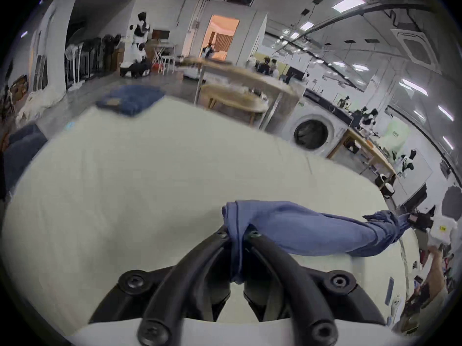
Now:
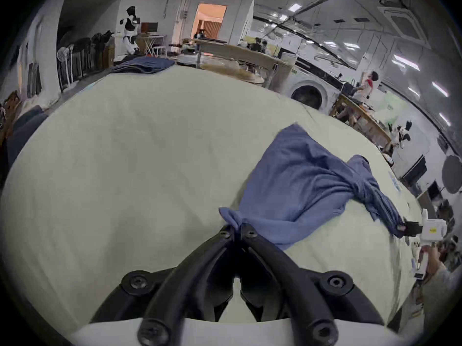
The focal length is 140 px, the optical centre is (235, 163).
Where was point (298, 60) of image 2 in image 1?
[306, 91]
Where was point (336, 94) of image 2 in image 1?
[343, 129]
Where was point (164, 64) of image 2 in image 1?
[149, 100]
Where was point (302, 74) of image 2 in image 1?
[309, 107]
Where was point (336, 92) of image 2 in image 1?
[343, 127]
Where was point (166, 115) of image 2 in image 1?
[128, 212]
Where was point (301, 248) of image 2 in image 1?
out of view
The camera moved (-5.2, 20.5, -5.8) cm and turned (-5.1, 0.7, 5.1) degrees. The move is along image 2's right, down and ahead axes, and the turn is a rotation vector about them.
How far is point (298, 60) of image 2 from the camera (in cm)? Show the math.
Same point in image 1: (306, 91)
Lens distortion: too large to triangulate
Depth by eye: about 92.7 cm
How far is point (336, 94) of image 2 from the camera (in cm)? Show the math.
Same point in image 1: (343, 129)
Lens distortion: too large to triangulate
Depth by eye: about 107.8 cm
